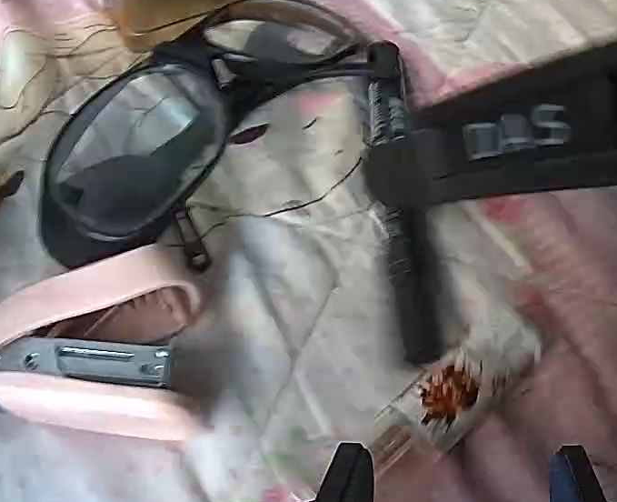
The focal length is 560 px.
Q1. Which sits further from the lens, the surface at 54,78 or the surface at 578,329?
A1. The surface at 54,78.

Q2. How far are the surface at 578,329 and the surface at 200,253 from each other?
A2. Roughly 12.2 centimetres.

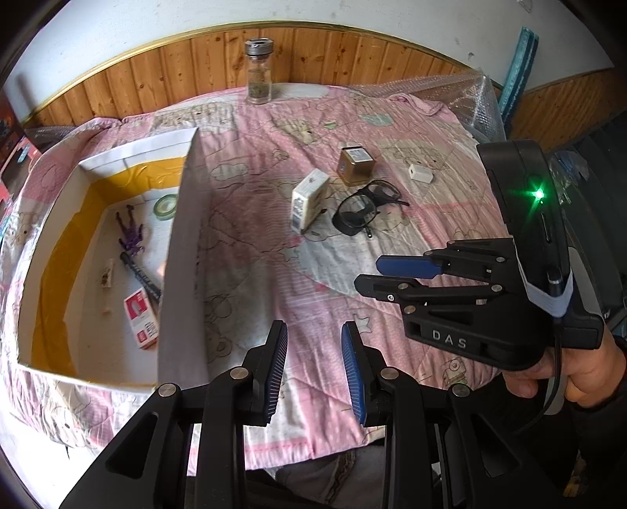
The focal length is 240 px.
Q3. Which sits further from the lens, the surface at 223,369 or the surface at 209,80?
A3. The surface at 209,80.

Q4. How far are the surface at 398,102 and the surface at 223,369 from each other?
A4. Roughly 86.0 centimetres.

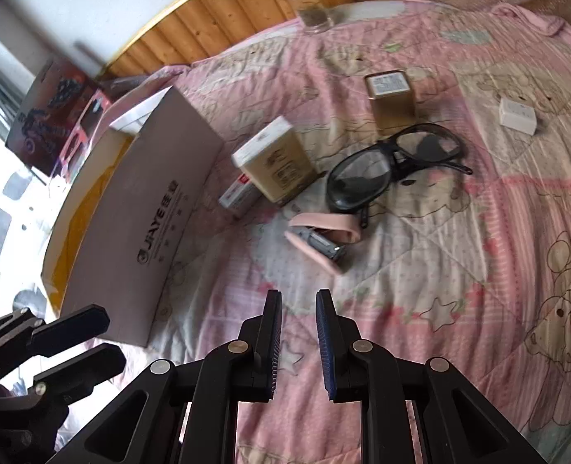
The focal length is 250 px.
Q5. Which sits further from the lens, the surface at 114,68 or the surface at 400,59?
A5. The surface at 114,68.

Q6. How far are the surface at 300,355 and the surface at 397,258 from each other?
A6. Roughly 10.9 centimetres.

